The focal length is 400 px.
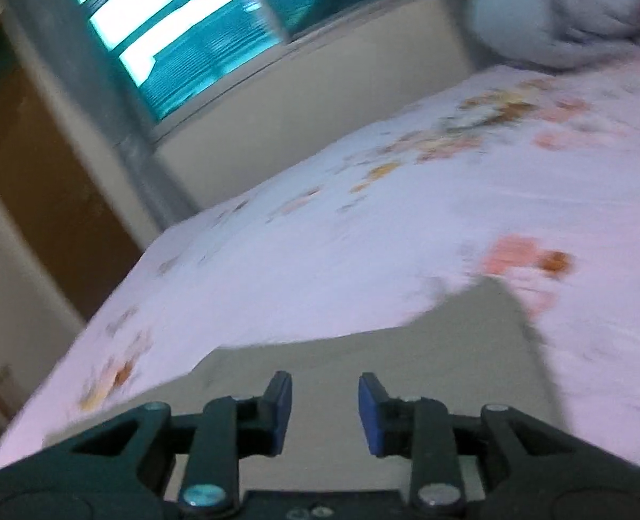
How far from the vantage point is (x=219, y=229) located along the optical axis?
3.519 feet

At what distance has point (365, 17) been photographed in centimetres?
156.6

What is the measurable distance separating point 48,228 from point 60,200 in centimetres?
24.0

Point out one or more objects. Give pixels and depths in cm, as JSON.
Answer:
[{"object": "brown door", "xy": [45, 181], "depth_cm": 195.9}]

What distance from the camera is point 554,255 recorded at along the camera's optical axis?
0.282 metres

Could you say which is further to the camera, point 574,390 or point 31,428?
point 31,428

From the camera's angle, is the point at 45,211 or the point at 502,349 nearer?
the point at 502,349

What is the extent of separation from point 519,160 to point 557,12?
507mm

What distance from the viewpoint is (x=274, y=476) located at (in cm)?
23.9

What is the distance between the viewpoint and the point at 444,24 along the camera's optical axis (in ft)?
4.999

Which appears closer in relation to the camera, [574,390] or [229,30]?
[574,390]

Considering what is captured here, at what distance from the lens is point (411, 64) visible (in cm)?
161.3

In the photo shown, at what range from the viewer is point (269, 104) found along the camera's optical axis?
1755mm

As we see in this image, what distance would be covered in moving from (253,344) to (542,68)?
3.371ft

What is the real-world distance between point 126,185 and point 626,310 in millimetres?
2179

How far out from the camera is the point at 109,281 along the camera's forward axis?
2208 millimetres

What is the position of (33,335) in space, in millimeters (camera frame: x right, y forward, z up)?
(-1846, 2061, -447)

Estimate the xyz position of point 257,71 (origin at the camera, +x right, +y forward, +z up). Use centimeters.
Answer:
(-29.5, 172.2, 89.1)
